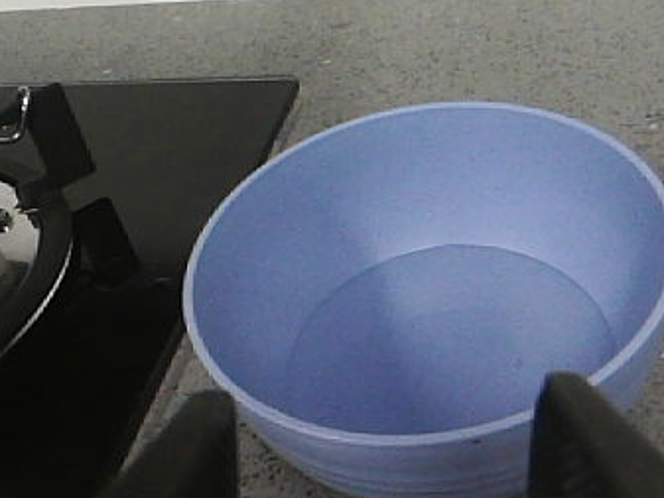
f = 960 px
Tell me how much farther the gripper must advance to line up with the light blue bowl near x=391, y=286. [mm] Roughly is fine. Around 227 millimetres.
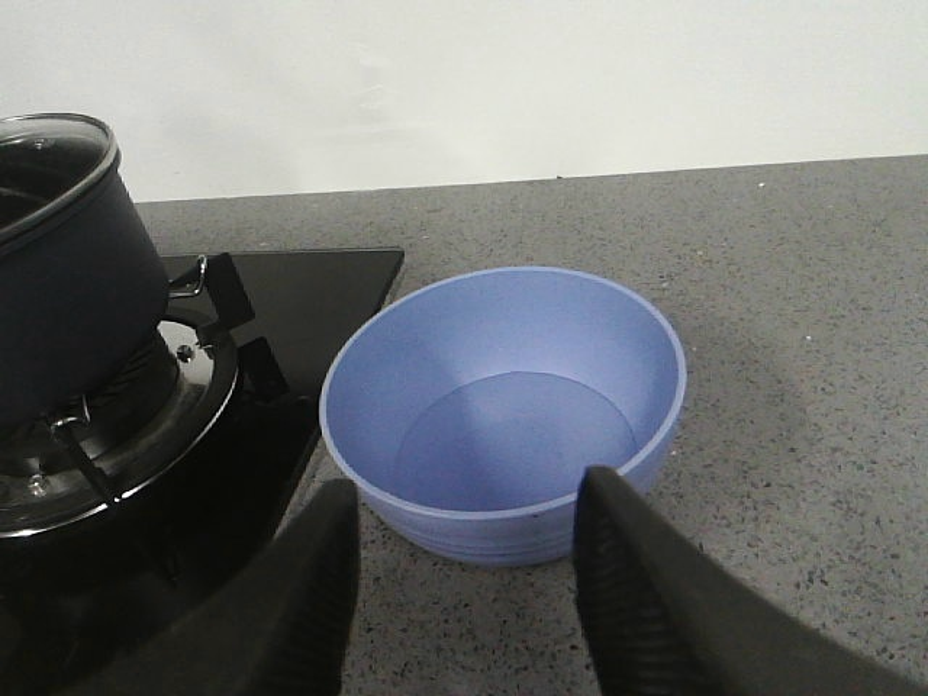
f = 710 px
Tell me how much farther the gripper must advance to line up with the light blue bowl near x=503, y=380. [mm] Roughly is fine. Around 236 millimetres.
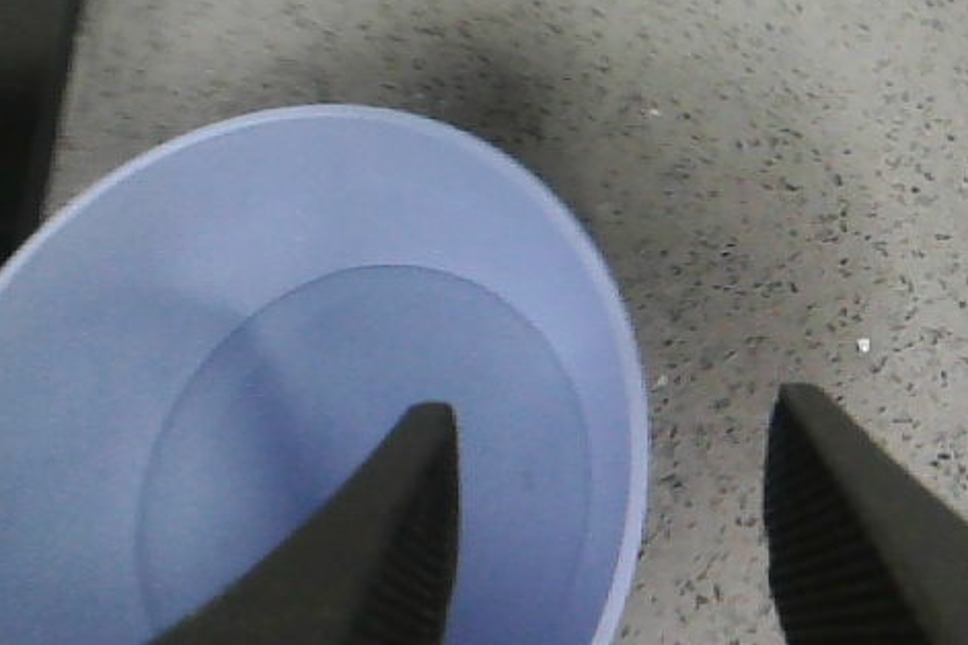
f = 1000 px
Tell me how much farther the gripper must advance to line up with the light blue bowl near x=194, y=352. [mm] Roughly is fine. Around 131 millimetres.
